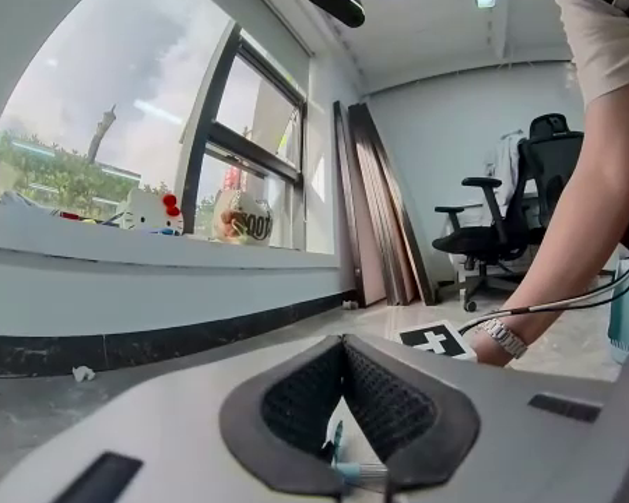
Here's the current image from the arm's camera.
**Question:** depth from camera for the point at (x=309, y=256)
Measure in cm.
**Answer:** Somewhere near 132.5 centimetres.

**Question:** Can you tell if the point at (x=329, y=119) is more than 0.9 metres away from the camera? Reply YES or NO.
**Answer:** YES

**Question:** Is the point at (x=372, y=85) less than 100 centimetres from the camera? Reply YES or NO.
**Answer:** NO

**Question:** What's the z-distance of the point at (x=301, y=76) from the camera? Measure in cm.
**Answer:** Depth: 181.6 centimetres.

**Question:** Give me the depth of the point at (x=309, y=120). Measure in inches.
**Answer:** Approximately 67.0 inches.

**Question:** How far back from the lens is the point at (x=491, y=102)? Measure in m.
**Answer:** The point at (x=491, y=102) sits about 1.704 metres away.

